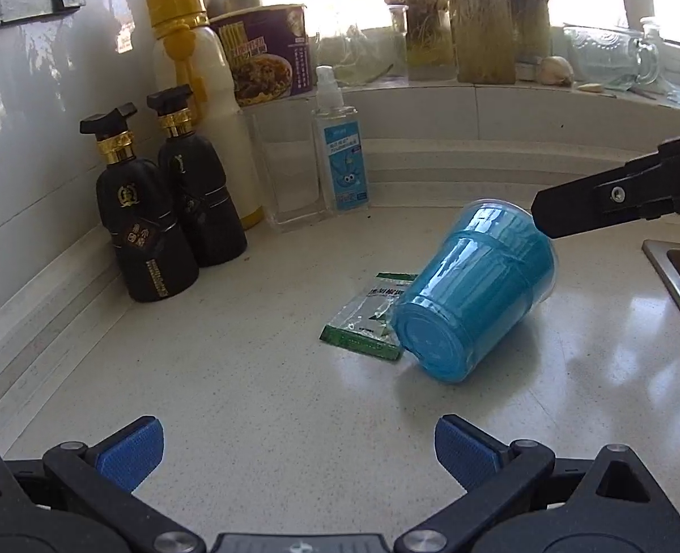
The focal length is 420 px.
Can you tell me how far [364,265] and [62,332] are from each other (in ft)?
0.728

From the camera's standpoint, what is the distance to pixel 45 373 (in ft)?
0.717

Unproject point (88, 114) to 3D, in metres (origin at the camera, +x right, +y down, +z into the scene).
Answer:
(-0.195, -0.134, 0.264)

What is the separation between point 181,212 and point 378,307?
0.566 feet

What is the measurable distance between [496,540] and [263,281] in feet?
0.835

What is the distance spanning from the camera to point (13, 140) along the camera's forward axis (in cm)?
20.1

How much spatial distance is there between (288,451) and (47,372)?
0.183m

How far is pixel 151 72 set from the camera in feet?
1.070

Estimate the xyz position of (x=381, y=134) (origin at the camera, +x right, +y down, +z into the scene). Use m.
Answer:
(0.040, -0.135, 0.372)

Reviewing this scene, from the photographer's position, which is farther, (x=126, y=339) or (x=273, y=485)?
(x=126, y=339)

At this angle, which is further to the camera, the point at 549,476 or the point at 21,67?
the point at 21,67

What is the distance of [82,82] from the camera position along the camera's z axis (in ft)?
0.830

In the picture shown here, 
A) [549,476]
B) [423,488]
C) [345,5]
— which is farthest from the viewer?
[345,5]

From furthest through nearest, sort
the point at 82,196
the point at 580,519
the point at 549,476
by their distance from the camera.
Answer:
the point at 82,196
the point at 549,476
the point at 580,519

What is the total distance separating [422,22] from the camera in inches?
13.69

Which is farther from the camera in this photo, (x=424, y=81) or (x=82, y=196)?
(x=424, y=81)

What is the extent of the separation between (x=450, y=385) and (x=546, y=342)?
6.4cm

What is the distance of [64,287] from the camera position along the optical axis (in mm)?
242

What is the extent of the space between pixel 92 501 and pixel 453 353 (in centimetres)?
14.4

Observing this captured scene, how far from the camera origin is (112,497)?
0.201ft

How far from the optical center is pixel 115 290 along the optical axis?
28.8 cm

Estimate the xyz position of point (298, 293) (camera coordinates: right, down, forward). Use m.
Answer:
(-0.028, 0.011, 0.272)

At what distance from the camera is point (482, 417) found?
17.1 cm
